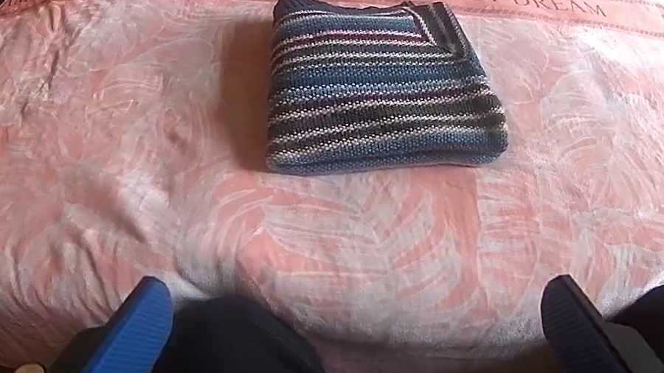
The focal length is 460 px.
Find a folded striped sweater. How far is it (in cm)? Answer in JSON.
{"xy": [381, 85], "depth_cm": 51.5}
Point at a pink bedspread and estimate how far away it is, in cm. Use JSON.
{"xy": [74, 144], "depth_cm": 50.2}
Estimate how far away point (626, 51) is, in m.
0.71
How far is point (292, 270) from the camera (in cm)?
41.3
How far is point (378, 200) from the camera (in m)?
0.48
